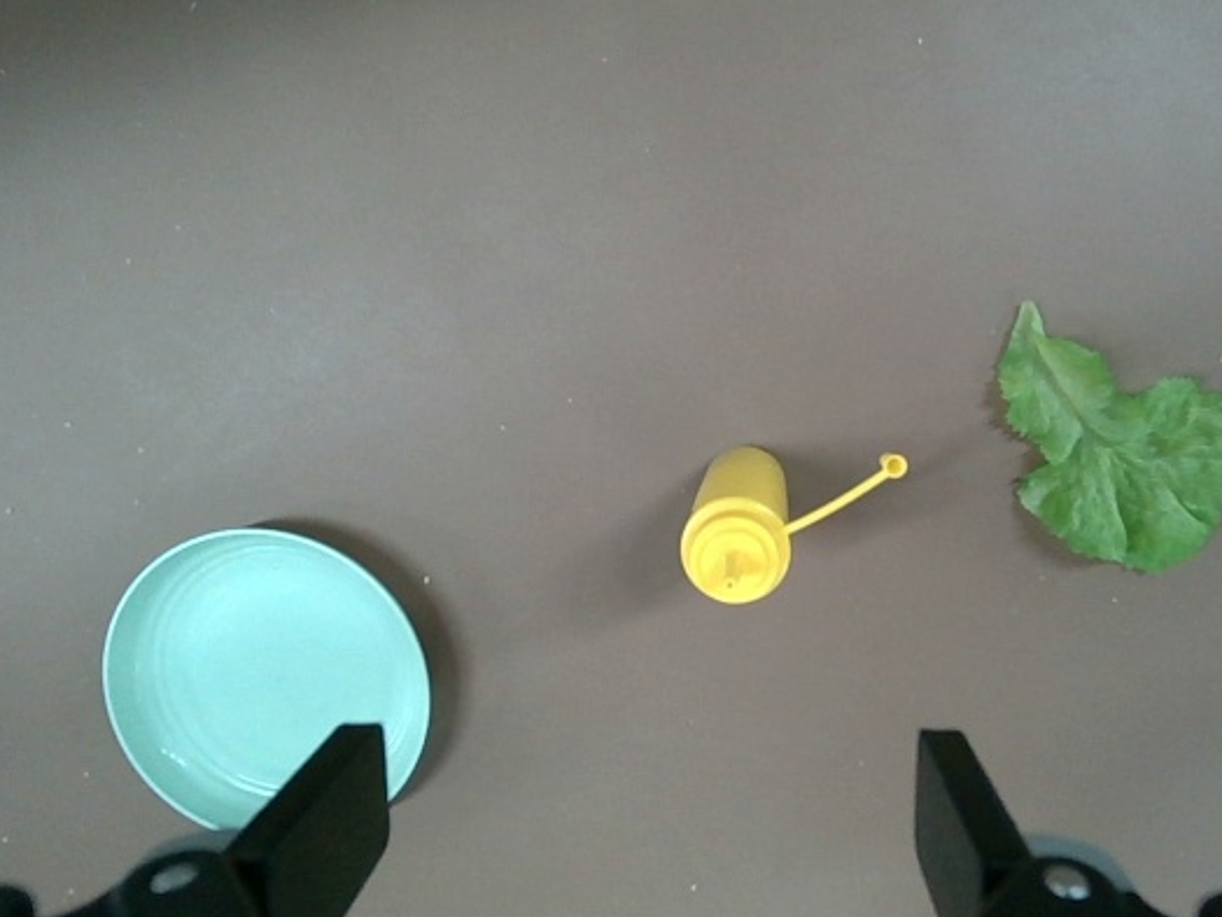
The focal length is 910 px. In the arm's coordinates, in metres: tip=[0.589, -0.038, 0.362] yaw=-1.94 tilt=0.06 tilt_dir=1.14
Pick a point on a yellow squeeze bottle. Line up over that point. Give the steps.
Yellow squeeze bottle: at (738, 535)
Where the gripper would land: (722, 492)
Error right in the image ≈ 0.008 m
Error up in the image ≈ -0.013 m
Image right, in the arm's axes = (cos(yaw), sin(yaw)) = (cos(-1.94), sin(-1.94)) = (-0.361, -0.933)
Image up, in the arm's axes = (-sin(yaw), cos(yaw)) = (0.933, -0.361)
Move = error right × image right + error up × image up = 0.008 × (-0.361, -0.933) + (-0.013) × (0.933, -0.361) = (-0.015, -0.003) m
New position = tip + move = (0.589, -0.038) + (-0.015, -0.003) = (0.574, -0.041) m
Length of the move = √((-0.015)² + (-0.003)²) = 0.015 m
Already lined up (within 0.02 m)? 0.015 < 0.02, so yes
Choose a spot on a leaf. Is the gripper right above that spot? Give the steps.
Leaf: at (1136, 481)
Where the gripper would land: (722, 492)
Error right in the image ≈ 0.228 m
Error up in the image ≈ -0.016 m
Image right, in the arm's axes = (cos(yaw), sin(yaw)) = (cos(-1.94), sin(-1.94)) = (-0.361, -0.933)
Image up, in the arm's axes = (-sin(yaw), cos(yaw)) = (0.933, -0.361)
Move = error right × image right + error up × image up = 0.228 × (-0.361, -0.933) + (-0.016) × (0.933, -0.361) = (-0.097, -0.207) m
New position = tip + move = (0.589, -0.038) + (-0.097, -0.207) = (0.492, -0.245) m
Length of the move = √((-0.097)² + (-0.207)²) = 0.229 m
Lined up (within 0.02 m)? 0.229 ≥ 0.02, so no
